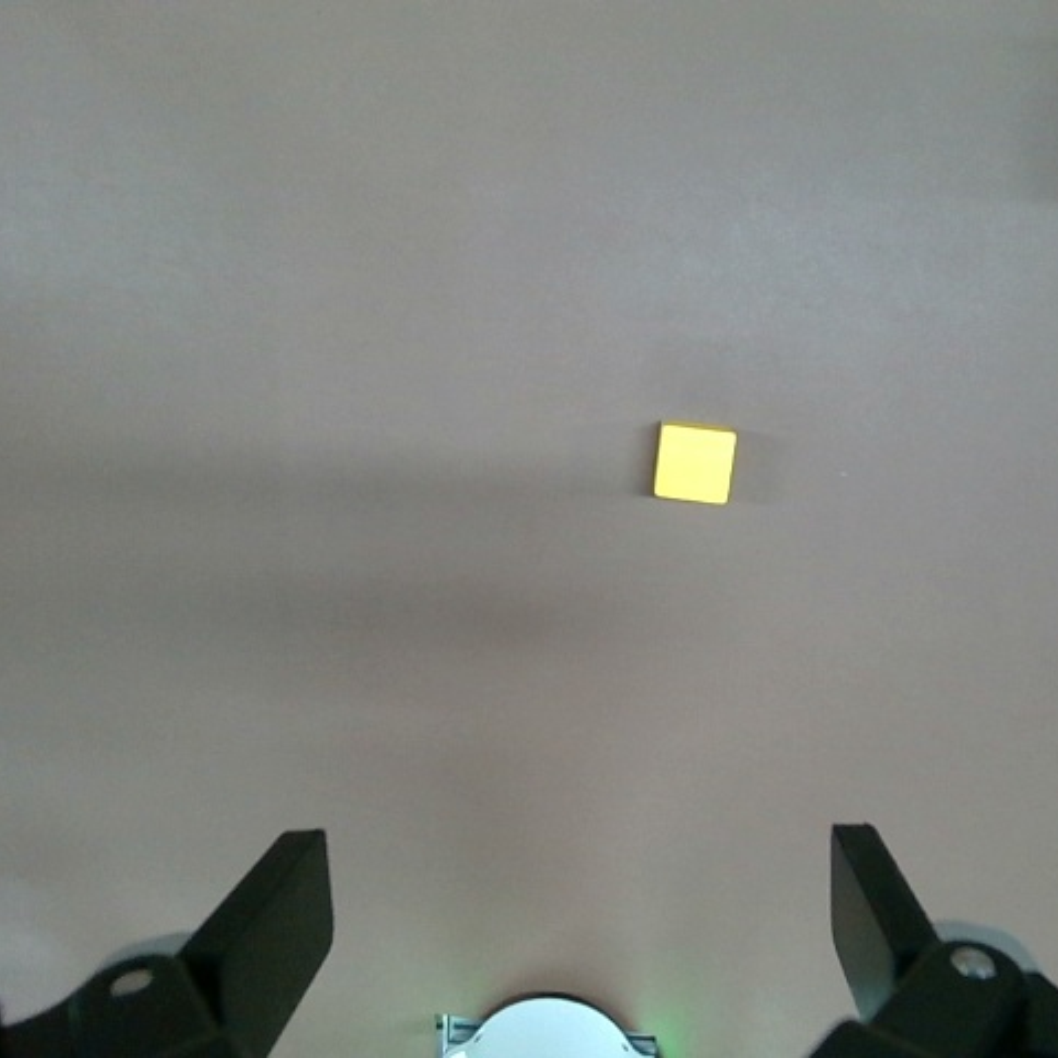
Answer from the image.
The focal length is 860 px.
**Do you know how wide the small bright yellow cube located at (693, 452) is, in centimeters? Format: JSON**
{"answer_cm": 5.3}

